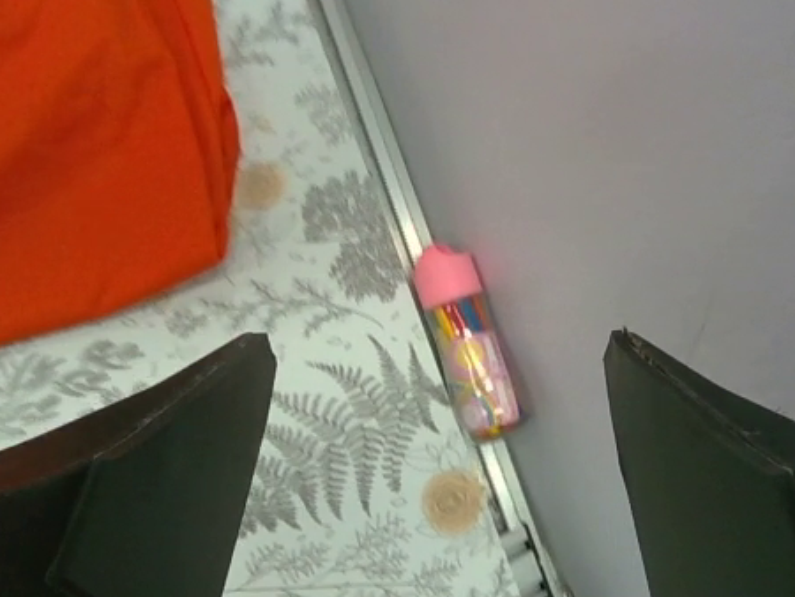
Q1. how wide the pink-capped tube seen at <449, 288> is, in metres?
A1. About 0.037m

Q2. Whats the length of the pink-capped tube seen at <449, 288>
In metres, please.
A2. About 0.130m

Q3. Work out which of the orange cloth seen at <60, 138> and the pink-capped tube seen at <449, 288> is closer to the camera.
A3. The orange cloth

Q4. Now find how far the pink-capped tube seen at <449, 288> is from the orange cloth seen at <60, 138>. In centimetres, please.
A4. About 24.1cm

